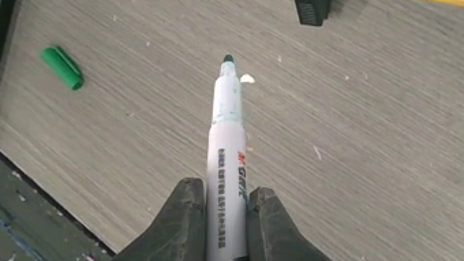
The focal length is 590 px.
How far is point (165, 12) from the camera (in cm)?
40.3
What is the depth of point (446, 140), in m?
0.322
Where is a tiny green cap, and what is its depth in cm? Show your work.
Pixel: (62, 63)
Opposite edges: (45, 48), (82, 85)
Apparent size = sqrt((82 - 45)**2 + (85 - 48)**2) = 52 px
Actual size ~ 4.2 cm
Distance from the camera = focal length * actual size / apparent size = 590 * 4.2 / 52 = 47.7 cm
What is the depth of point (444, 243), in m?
0.334
